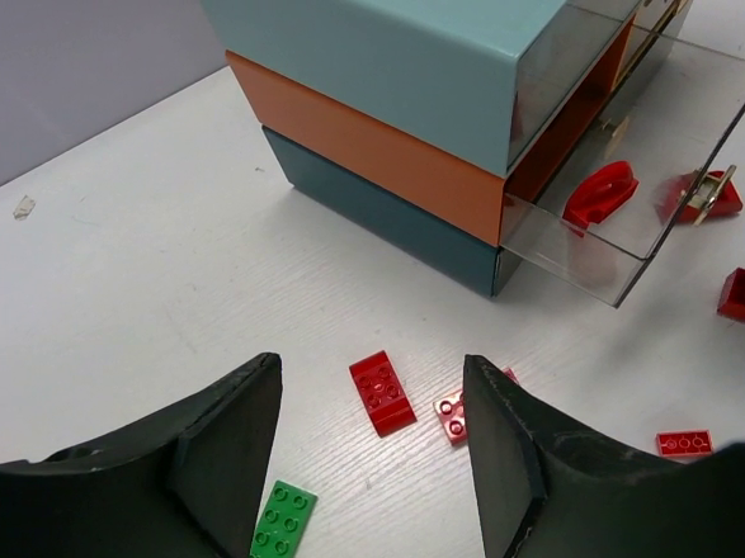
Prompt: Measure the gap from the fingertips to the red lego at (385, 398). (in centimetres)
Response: My estimate: 23.2cm.

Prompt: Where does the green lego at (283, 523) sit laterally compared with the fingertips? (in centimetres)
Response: Looks like 6.9cm to the left.

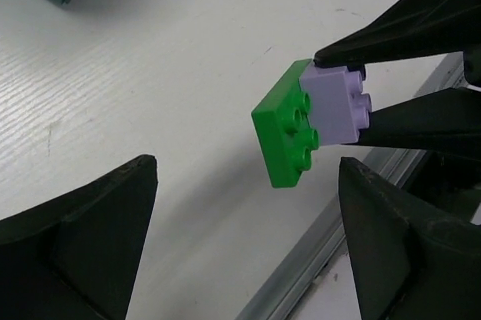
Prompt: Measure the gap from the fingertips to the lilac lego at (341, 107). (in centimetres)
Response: My estimate: 4.6cm.

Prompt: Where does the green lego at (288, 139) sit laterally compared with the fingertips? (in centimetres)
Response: Looks like 1.6cm to the right.

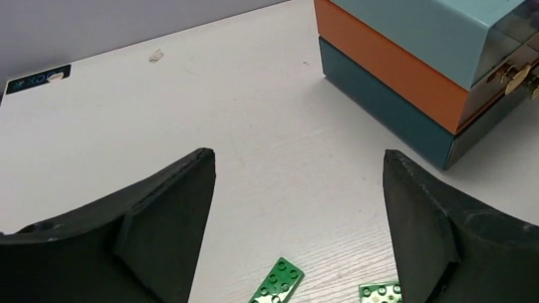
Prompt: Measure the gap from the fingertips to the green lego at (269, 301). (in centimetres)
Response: My estimate: 32.2cm.

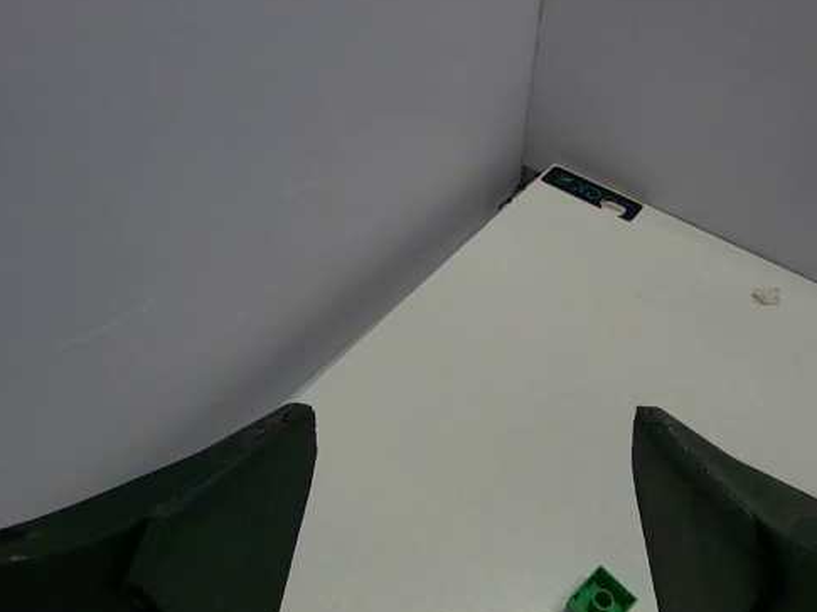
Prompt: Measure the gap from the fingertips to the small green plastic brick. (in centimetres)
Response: My estimate: 32.4cm.

